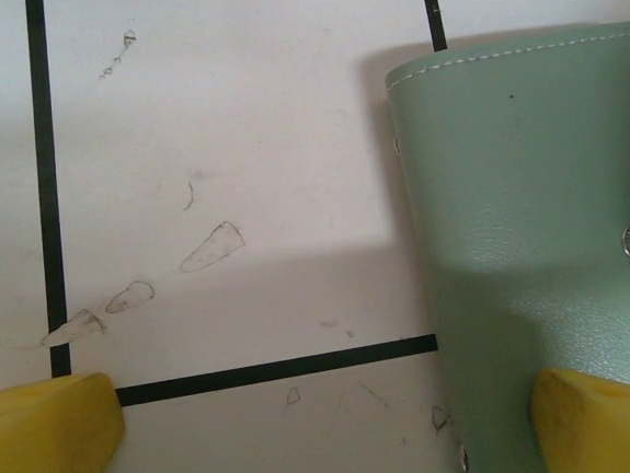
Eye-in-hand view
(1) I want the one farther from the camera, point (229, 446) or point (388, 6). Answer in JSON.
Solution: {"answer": "point (388, 6)"}
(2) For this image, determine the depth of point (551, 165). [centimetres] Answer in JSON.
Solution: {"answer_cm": 9.5}
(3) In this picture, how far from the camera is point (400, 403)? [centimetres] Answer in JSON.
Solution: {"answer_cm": 10.1}
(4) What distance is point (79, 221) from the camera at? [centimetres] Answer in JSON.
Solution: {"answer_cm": 9.6}
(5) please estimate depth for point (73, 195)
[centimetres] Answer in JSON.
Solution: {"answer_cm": 9.6}
